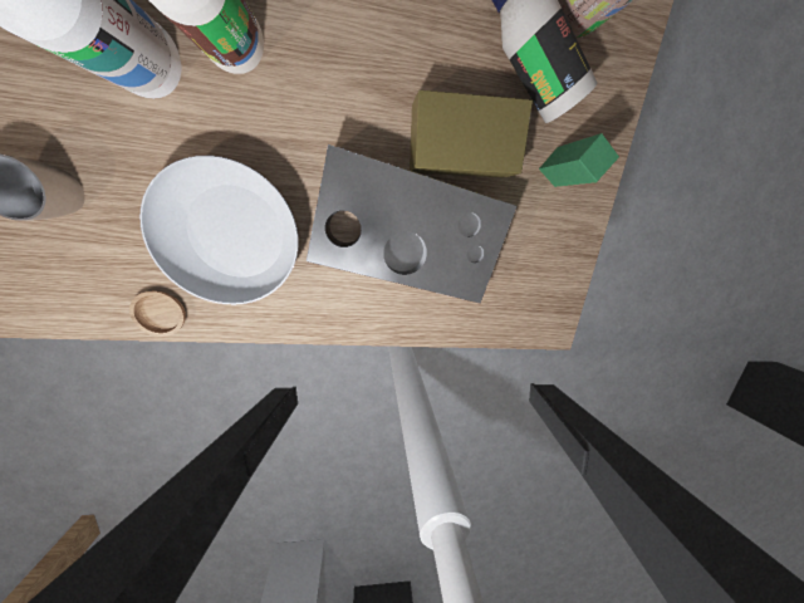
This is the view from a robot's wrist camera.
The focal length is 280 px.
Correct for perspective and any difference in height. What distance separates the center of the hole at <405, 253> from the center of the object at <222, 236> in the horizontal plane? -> 18 cm
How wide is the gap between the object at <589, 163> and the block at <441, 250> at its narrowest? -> 6 cm
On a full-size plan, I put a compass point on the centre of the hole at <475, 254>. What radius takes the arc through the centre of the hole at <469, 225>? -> 3 cm
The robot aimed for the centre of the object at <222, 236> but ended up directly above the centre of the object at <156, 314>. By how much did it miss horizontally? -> 13 cm
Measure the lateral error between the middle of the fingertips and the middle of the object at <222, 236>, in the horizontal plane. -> 16 cm
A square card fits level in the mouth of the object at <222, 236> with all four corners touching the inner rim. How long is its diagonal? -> 14 cm
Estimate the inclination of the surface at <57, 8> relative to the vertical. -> 34°
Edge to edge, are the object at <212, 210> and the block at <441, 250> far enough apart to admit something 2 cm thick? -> nope
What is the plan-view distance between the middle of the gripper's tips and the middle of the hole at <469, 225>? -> 11 cm
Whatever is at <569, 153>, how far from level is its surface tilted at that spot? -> 90°
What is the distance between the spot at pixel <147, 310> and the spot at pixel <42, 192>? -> 14 cm
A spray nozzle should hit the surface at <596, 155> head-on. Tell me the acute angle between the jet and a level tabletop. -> 90°
